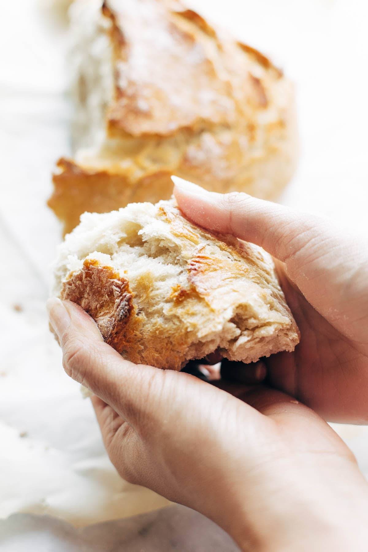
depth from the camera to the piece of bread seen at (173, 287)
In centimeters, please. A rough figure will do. Looking through the camera, the piece of bread seen at (173, 287) is about 27 cm away.
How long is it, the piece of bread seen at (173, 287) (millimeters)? The actual length of the piece of bread seen at (173, 287) is close to 108 mm.
